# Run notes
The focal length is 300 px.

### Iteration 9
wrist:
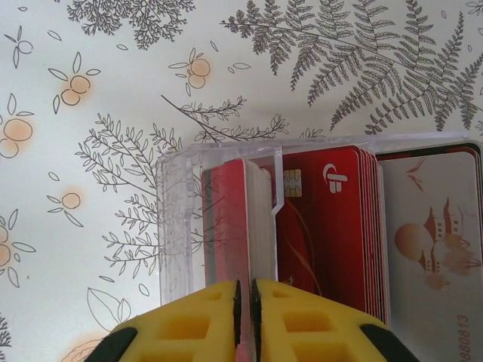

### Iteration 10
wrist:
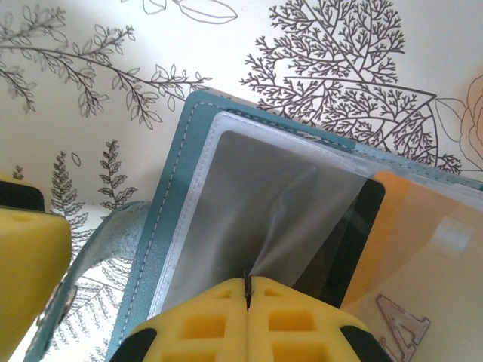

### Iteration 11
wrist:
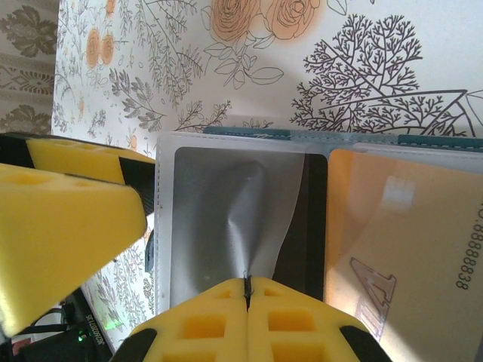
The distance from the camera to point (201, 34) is one hundred seventy-seven millimetres.
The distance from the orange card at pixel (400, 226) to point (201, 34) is one hundred fifty-five millimetres.
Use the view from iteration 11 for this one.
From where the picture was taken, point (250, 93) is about one hundred fifty-one millimetres away.
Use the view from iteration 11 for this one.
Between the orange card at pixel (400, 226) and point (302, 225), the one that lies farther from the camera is point (302, 225).
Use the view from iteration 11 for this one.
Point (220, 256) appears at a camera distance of one hundred two millimetres.
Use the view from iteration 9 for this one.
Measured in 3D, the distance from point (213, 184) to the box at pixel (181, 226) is fifty-one millimetres.
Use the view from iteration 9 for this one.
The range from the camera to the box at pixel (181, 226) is one hundred fifty-one millimetres.
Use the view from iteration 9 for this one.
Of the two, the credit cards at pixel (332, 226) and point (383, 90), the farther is point (383, 90).
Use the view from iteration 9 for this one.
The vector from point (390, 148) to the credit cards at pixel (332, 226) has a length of ninety-two millimetres.
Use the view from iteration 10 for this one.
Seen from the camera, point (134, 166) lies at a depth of one hundred five millimetres.
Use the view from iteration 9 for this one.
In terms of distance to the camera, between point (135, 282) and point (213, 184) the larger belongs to point (135, 282).
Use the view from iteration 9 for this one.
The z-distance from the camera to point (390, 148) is one hundred sixty-eight millimetres.
